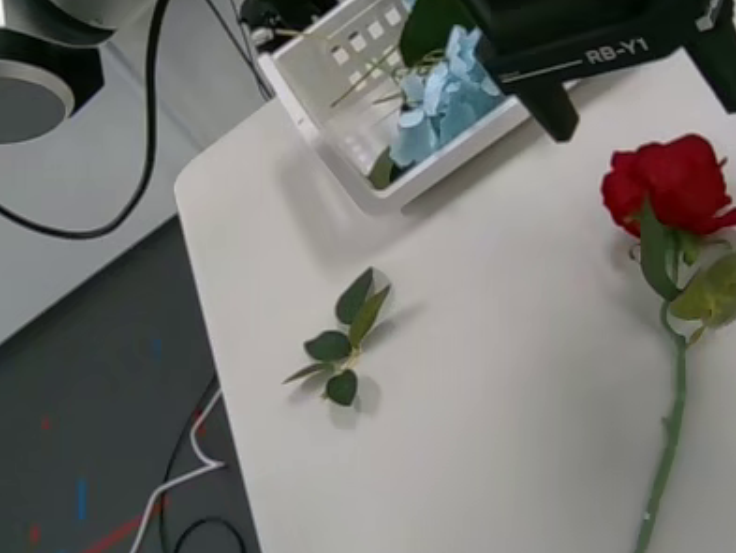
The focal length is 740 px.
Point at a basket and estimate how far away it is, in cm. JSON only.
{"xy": [313, 77], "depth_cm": 87.6}
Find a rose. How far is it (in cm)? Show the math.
Pixel: (690, 186)
Opposite edges: (659, 145), (681, 228)
Span in pixels = √((681 - 659)² + (228 - 145)²) = 86 px
True span ≈ 5.7 cm
Distance from the camera = focal length · true span / span in pixels = 740 · 5.7 / 86 = 49.0 cm
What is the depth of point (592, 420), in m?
0.473
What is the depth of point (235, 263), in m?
0.828
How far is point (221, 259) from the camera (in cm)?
85.0
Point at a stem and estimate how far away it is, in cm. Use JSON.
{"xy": [671, 426], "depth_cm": 44.1}
